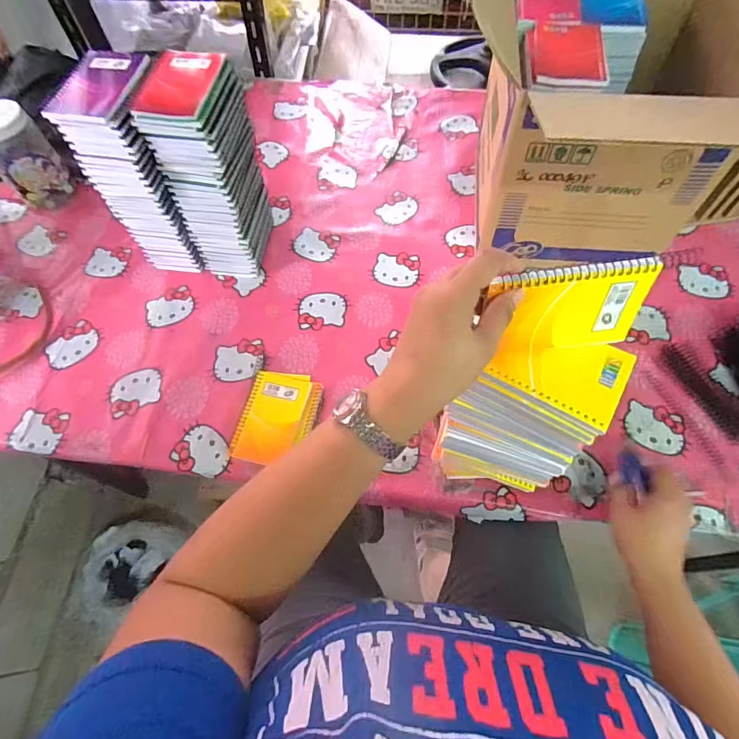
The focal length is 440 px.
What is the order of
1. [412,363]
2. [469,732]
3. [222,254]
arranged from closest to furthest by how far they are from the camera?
[469,732] → [412,363] → [222,254]

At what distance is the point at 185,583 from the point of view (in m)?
0.311

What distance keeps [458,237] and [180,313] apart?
495 mm

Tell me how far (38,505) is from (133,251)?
655mm

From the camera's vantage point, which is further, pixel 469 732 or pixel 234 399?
pixel 234 399

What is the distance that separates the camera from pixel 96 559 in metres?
1.112

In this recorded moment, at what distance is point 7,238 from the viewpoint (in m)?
0.868

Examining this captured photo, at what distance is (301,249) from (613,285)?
0.558 meters

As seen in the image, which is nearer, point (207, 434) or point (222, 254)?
point (207, 434)

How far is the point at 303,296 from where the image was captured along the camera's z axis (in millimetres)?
736

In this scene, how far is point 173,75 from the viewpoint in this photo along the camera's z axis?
550 millimetres

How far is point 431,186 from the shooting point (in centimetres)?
84.0

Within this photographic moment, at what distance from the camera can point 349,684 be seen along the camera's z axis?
0.760ft

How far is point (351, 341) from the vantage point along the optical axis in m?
0.695

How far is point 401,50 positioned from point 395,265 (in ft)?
4.237

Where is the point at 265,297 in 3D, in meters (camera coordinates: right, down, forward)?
(-0.176, -0.122, 0.740)

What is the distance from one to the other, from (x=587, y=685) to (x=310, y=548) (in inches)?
7.61

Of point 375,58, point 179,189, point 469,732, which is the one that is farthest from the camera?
point 375,58

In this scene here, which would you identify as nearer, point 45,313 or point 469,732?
point 469,732

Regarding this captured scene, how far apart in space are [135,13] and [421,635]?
170.2cm

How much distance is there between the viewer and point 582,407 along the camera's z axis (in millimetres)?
359

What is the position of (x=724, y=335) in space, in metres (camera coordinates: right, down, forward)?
(0.530, -0.051, 0.655)

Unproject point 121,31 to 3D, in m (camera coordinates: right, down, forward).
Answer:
(-0.694, -0.945, 1.224)
